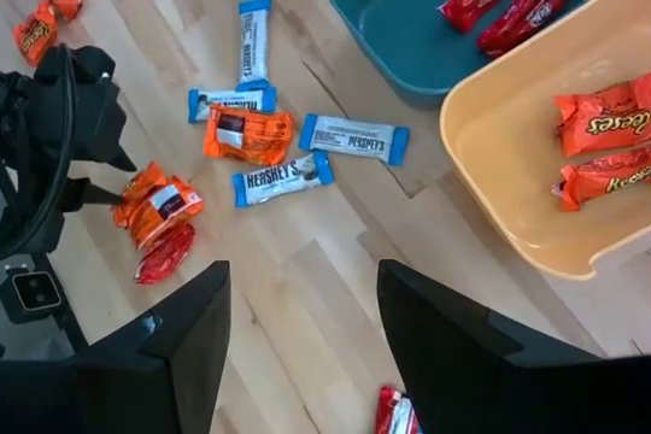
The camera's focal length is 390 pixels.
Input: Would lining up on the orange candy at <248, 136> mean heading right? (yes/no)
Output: no
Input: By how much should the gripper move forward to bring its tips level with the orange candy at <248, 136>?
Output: Something like 27.6 centimeters.
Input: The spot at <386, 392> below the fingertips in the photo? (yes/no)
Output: Yes.
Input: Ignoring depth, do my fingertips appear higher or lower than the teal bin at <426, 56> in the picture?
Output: In the picture, the fingertips appear lower than the teal bin at <426, 56>.
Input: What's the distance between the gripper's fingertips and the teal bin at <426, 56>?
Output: My estimate: 30.0 centimeters.
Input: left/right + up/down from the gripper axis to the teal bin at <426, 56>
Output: It's 11.7 centimeters right and 6.7 centimeters up in the gripper's frame.
